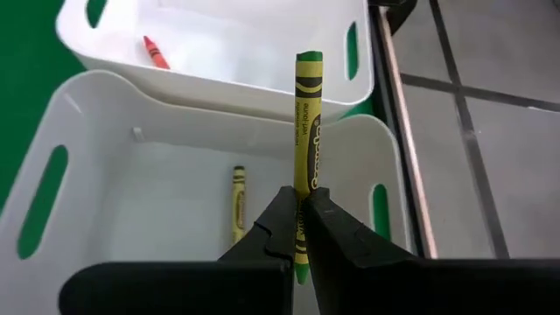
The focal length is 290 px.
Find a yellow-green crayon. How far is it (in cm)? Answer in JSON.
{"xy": [304, 131], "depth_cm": 9.2}
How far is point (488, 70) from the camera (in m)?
1.709
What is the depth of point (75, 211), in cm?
16.6
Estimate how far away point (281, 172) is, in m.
0.241
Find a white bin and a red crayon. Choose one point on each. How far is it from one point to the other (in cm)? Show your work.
White bin: pixel (219, 39), depth ≈ 28.1 cm
Red crayon: pixel (155, 52), depth ≈ 24.9 cm
Offset in the image plane ≈ 5.6 cm
Depth offset = 28.1 − 24.9 = 3.2 cm
Straight-line distance = √(offset in the image plane² + depth offset²) = √(5.6² + 3.2²) = 6.4 cm
